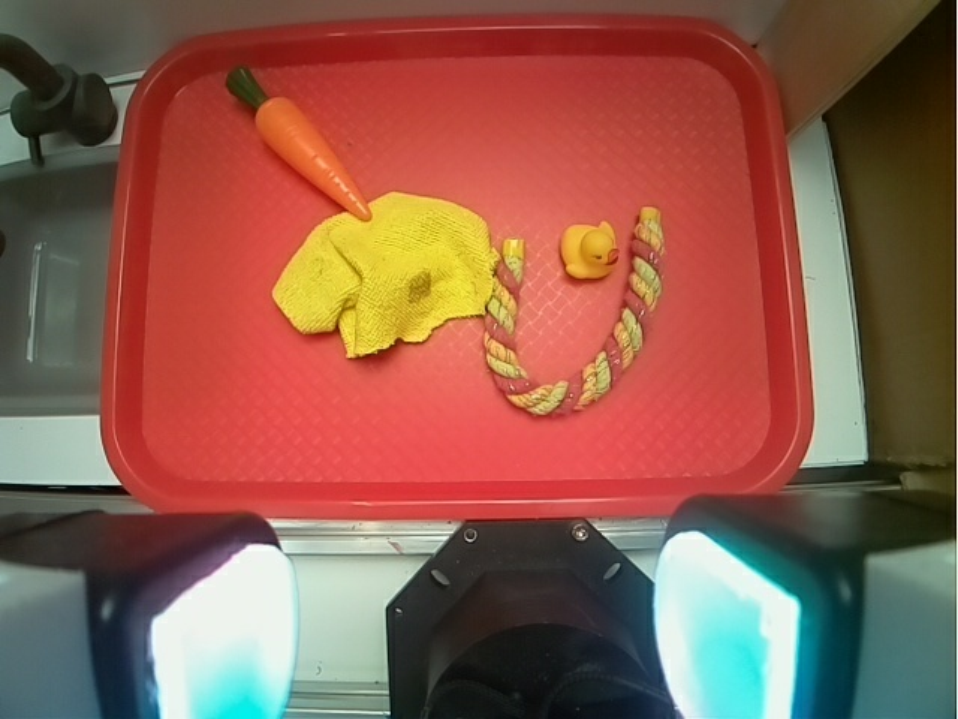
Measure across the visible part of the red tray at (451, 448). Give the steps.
Real size ~ 40.4 cm
Edge pixels: (110, 272), (798, 266)
Size in the image = sqrt((798 - 110)**2 + (272 - 266)**2) = 688 px
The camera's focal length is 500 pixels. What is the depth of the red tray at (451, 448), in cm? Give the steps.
Depth = focal length * real size / size in the image = 500 * 40.4 / 688 = 29.4 cm
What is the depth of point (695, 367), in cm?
27.9
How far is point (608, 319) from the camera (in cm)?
28.2
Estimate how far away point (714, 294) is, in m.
0.282
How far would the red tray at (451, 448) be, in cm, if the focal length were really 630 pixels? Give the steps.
Depth = focal length * real size / size in the image = 630 * 40.4 / 688 = 37.0 cm
